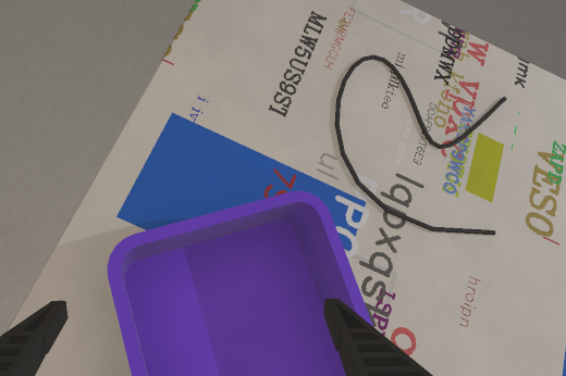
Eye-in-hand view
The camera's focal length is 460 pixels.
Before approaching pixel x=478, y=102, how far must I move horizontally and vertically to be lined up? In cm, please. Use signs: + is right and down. 24.0, -3.2
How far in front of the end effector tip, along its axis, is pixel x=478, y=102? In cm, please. 28.4
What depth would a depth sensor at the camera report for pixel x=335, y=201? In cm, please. 36.6
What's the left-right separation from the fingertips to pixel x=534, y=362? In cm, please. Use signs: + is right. 24.5
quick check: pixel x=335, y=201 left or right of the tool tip right
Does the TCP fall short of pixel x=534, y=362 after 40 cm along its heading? No.
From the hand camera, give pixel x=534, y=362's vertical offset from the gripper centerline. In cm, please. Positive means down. 14.9
